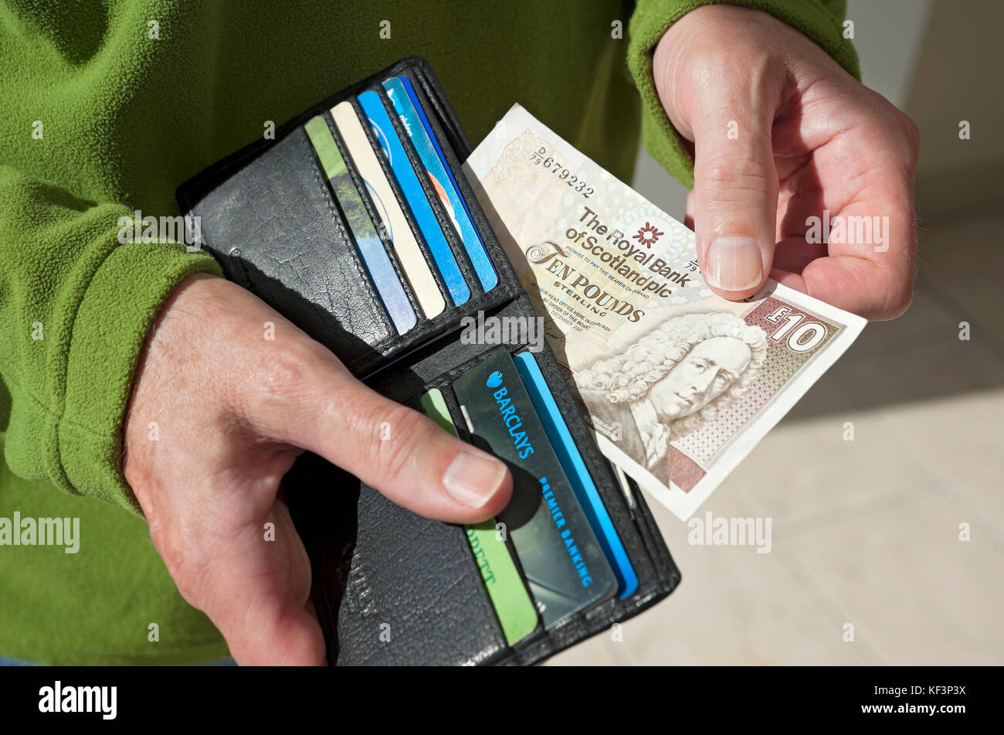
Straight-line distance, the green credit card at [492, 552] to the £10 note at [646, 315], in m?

Somewhere around 0.109 metres.

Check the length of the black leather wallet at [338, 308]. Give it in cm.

My estimate is 18.6 centimetres.

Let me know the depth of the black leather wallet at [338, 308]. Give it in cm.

33.5 centimetres from the camera.

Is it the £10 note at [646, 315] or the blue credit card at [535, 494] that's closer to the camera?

The blue credit card is nearer.

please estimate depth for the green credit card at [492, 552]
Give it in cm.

Estimated at 29.9 centimetres.

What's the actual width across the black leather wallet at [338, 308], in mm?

95 millimetres, roughly.

